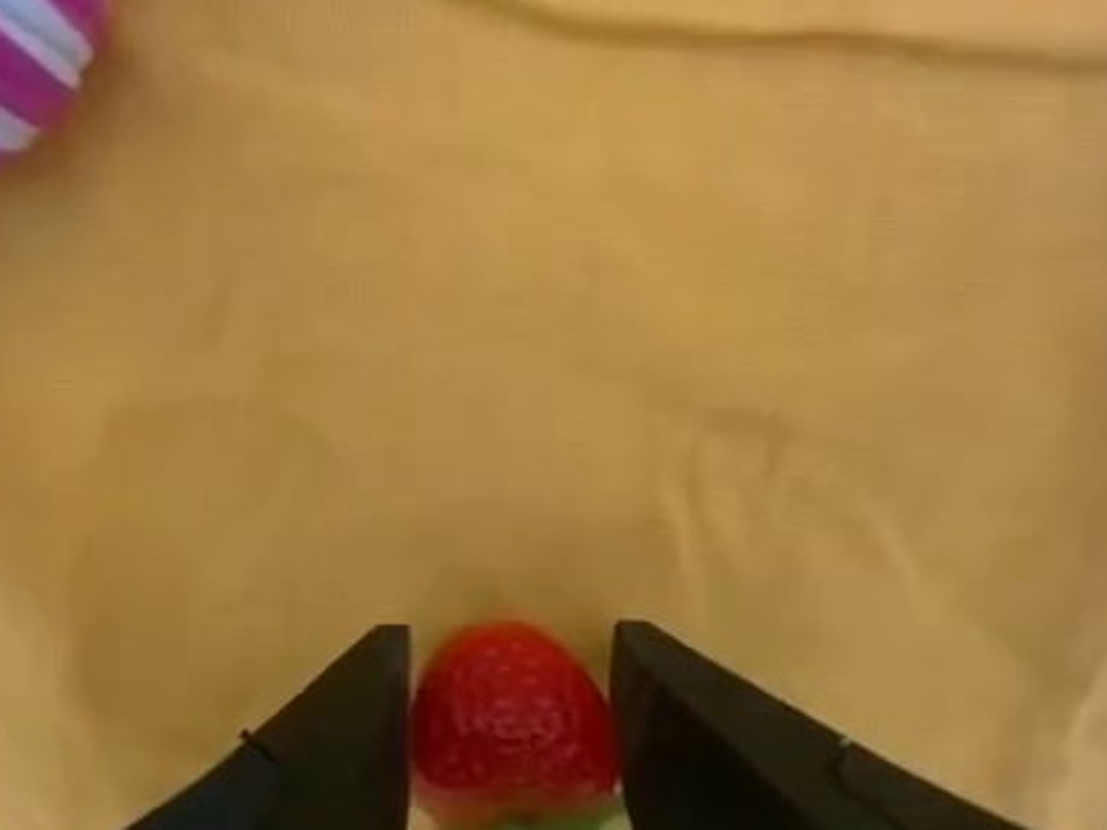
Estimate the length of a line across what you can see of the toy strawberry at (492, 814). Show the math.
Physical size ≈ 2.1 cm
Opposite edges: (426, 811), (614, 820)
Size in pixels = √((614 - 426)² + (820 - 811)²) = 188 px
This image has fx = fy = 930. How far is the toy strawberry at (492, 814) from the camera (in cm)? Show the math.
Depth = focal length · physical size / size in pixels = 930 · 2.1 / 188 = 10.4 cm
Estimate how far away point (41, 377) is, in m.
0.109
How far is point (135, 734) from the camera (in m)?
0.113
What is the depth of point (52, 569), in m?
0.111
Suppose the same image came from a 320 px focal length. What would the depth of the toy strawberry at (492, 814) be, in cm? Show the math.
Depth = focal length · physical size / size in pixels = 320 · 2.1 / 188 = 3.6 cm
